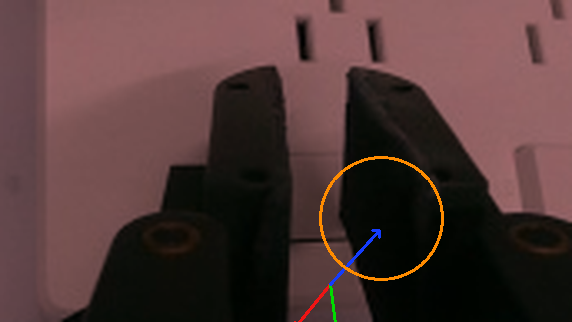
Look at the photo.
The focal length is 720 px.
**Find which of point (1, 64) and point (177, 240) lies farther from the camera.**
Looks like point (1, 64).

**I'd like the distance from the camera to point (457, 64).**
12.6 cm from the camera.

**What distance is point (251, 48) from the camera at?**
11.7 cm.

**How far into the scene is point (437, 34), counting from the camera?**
Looks like 12.7 cm.

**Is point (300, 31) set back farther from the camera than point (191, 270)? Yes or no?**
yes

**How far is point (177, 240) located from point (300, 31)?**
approx 6.0 cm

